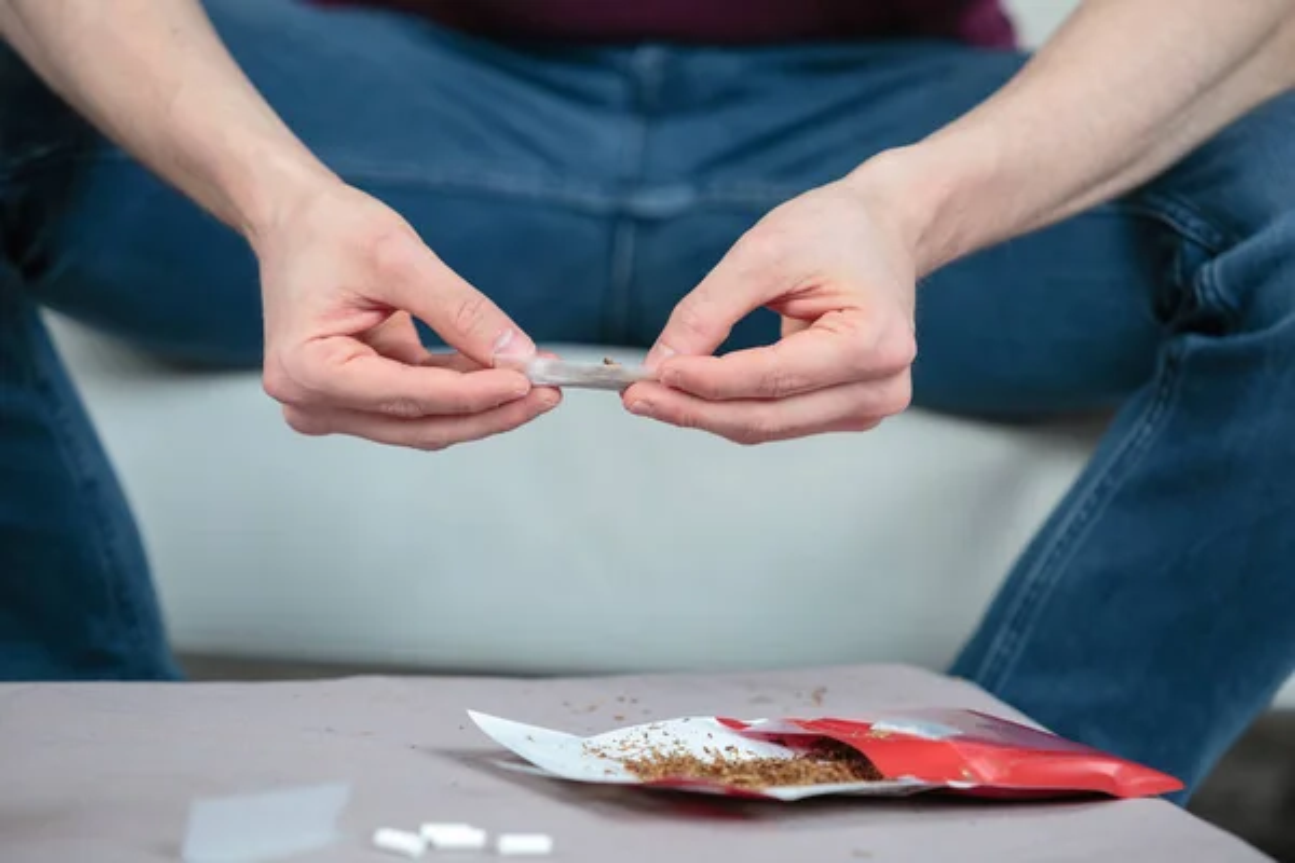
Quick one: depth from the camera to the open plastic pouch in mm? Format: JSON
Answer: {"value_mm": 737}
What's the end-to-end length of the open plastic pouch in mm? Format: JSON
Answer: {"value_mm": 210}
